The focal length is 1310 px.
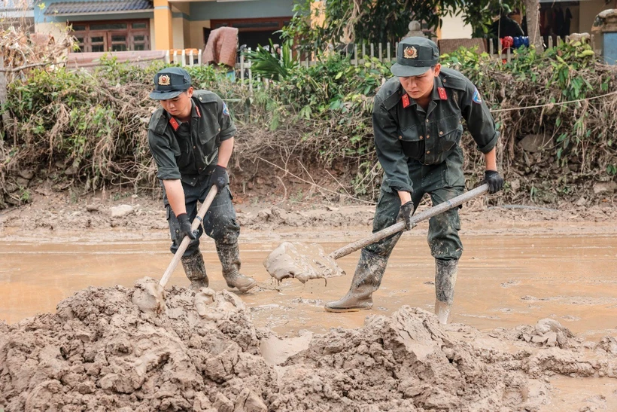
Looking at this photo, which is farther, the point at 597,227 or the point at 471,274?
the point at 597,227

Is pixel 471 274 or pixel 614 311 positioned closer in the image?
pixel 614 311

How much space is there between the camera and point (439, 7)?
20.5 meters

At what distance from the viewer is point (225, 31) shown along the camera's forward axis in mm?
23812

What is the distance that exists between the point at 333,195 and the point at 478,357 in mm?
11434

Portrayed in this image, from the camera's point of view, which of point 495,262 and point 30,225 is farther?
point 30,225

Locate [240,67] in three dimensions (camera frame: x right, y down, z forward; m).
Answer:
(-1.04, -2.11, 20.05)

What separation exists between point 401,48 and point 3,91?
1216cm

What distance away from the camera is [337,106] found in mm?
18000

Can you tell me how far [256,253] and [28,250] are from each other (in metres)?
2.54

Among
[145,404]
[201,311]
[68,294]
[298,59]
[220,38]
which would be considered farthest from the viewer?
[220,38]

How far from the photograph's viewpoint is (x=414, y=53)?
7.89m

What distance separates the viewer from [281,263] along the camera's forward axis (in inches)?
332

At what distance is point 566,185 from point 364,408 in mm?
11972

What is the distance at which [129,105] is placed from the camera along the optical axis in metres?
18.7

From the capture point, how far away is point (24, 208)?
18.7 m

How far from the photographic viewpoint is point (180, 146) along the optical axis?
9.68m

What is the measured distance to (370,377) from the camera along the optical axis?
6129mm

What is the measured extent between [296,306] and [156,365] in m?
3.75

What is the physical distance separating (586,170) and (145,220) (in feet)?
18.7

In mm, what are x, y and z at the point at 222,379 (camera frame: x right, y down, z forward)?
(-392, 788, 5980)

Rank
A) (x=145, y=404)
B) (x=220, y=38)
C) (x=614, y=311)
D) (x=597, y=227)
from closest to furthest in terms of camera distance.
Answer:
1. (x=145, y=404)
2. (x=614, y=311)
3. (x=597, y=227)
4. (x=220, y=38)

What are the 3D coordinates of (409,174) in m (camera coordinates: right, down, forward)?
(0.69, -0.22, 8.98)
